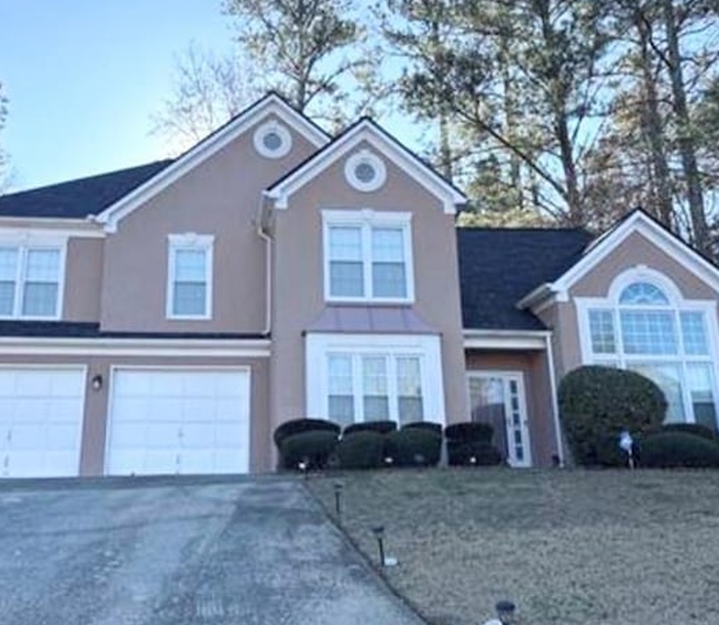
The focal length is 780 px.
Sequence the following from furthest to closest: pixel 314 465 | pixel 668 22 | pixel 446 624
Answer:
pixel 668 22, pixel 314 465, pixel 446 624

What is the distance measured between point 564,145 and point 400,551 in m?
22.2

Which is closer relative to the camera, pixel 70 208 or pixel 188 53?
pixel 70 208

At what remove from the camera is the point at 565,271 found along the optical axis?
17.6m

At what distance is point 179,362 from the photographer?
16831 mm

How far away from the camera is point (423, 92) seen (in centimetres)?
2789

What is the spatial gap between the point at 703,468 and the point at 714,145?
12.3 meters

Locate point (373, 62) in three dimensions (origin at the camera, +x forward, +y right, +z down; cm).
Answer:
(2946, 55, -944)

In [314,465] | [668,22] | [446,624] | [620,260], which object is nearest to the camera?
[446,624]

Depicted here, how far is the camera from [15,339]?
16.2 m

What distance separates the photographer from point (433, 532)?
9.26 metres

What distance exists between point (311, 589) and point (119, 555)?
2.48 meters

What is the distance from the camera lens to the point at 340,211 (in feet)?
56.4

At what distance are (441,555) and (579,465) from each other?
828 centimetres

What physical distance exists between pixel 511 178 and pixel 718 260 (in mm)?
7672

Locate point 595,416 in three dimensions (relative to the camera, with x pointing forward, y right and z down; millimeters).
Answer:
(15319, 4618, 2032)

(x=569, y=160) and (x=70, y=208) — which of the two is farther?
(x=569, y=160)

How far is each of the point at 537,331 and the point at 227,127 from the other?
876cm

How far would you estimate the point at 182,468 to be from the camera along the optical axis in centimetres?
1630

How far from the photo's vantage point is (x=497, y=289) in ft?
62.2

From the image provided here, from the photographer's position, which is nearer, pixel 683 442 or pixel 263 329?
pixel 683 442

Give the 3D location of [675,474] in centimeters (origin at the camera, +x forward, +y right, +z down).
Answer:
(1392, 561, 287)

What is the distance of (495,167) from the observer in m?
28.7
